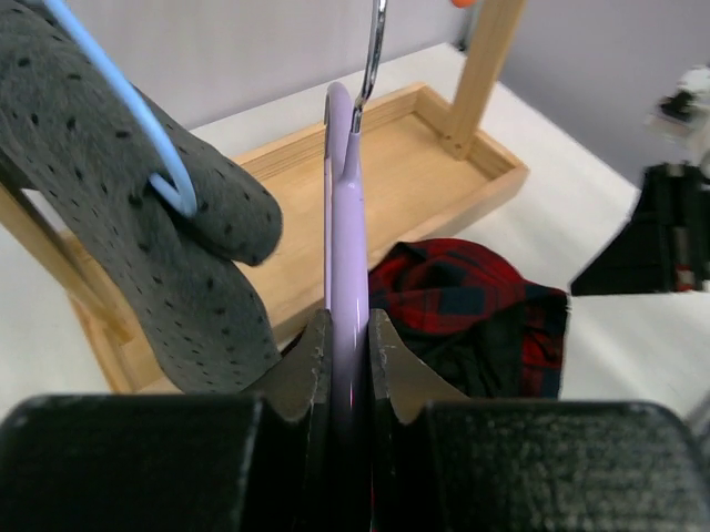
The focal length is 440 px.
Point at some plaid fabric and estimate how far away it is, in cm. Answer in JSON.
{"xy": [437, 287], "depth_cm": 42.2}
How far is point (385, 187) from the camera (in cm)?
63.1
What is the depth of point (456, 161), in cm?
66.9
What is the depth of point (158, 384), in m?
0.41
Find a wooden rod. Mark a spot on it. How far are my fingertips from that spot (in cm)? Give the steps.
Where the fingertips would meet: pixel (350, 315), depth ≈ 14.9 cm
Wooden rod: pixel (492, 47), depth ≈ 52.7 cm
Forward = object depth - fingertip depth = 52.7 - 14.9 = 37.8 cm
Right of the fingertips ≈ 16.7 cm
Down from the fingertips ≈ -28.0 cm
Straight-line distance = √(forward² + right² + down²) = √(37.8² + 16.7² + (-28.0)²) = 49.9 cm
